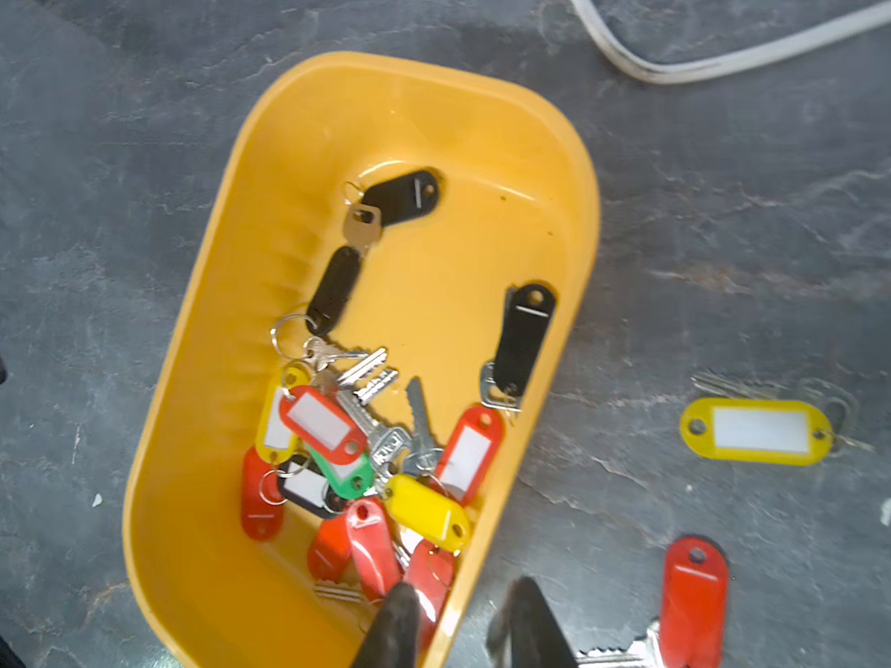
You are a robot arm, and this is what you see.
Of the yellow tag seen at (728, 427) and the red-tagged key seen at (315, 415), how many sit further left in the photo than the red-tagged key seen at (315, 415): none or one?
none
From the camera's view, which side of the yellow tag seen at (728, 427) should you push, right or left, to slide it toward the red-tagged key seen at (315, 415)?
right
